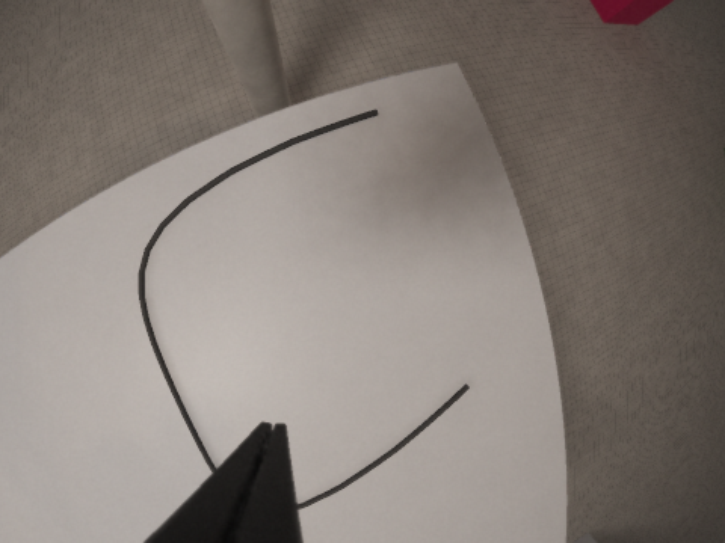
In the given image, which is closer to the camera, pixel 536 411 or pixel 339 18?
pixel 536 411

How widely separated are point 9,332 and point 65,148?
37.79 inches

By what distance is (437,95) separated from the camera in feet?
0.915

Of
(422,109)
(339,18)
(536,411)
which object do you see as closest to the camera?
(422,109)

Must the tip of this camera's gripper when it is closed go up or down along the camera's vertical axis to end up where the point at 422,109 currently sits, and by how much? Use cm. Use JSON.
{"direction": "up", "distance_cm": 18.9}

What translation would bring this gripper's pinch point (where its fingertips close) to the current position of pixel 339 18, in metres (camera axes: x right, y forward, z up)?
(-0.027, 0.807, 0.841)

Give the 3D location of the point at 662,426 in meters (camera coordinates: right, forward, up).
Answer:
(1.474, 1.166, -0.732)

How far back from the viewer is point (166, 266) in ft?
0.854

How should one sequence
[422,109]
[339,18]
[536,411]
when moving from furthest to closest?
1. [339,18]
2. [536,411]
3. [422,109]

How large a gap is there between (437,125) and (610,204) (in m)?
1.142

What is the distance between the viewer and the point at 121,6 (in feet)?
2.642

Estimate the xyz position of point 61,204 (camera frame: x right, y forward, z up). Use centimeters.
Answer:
(-96.7, 83.1, 22.2)

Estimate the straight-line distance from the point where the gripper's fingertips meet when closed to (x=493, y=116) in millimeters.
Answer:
1115

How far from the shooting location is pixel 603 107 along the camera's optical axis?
1.031 metres

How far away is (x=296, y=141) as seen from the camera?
26.3 centimetres

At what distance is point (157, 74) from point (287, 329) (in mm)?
1047

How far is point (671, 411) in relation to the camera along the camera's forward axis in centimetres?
116.9

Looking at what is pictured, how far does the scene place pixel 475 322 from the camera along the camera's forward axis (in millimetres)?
293

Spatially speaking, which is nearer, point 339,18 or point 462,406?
point 462,406

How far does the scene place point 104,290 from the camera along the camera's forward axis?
0.254m

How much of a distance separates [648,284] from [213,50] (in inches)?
69.42

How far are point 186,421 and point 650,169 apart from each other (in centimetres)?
165.3

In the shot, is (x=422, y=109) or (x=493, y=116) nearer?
(x=422, y=109)

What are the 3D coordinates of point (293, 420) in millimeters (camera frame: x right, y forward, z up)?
(-57, 280, -127)

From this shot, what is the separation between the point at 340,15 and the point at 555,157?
0.822m

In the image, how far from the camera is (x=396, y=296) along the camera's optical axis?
0.930 ft
